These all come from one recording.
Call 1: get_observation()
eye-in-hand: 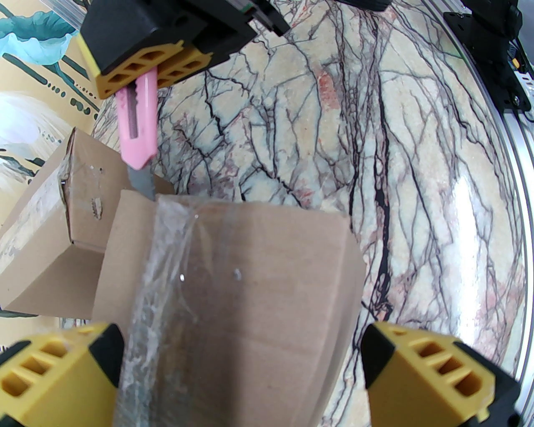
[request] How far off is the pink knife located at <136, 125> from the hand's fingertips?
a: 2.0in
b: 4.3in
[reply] b
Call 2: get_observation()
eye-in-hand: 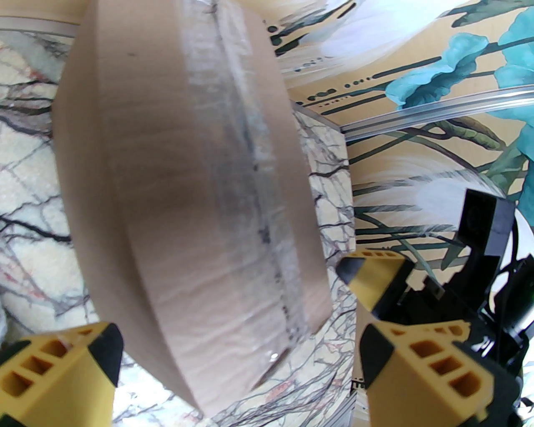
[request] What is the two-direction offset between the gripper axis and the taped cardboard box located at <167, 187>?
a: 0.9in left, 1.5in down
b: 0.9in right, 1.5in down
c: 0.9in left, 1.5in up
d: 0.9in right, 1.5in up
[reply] c
